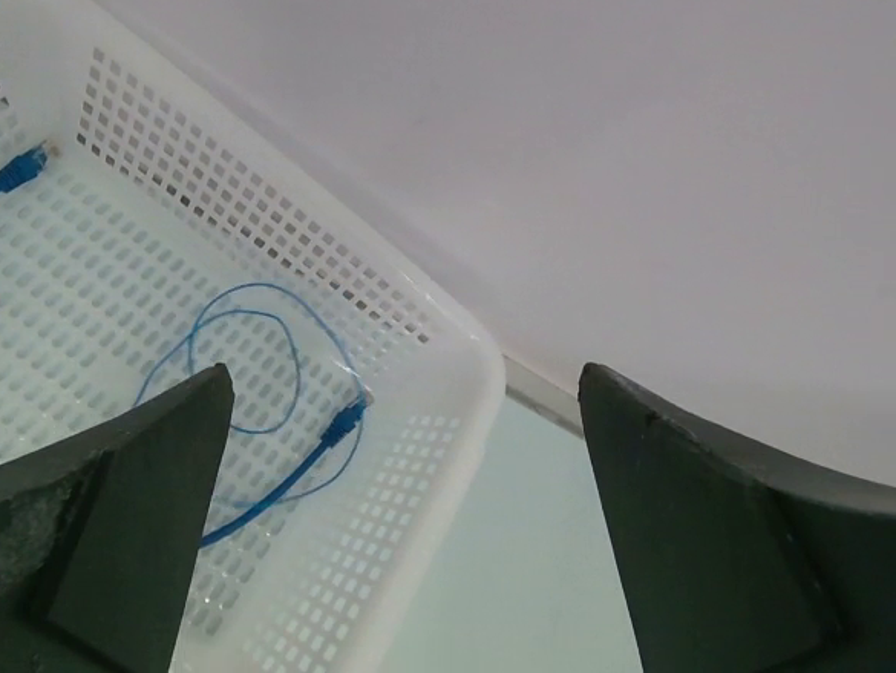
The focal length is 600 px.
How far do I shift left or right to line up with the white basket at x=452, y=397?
0.027 meters right
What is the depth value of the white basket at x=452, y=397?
around 0.353 meters
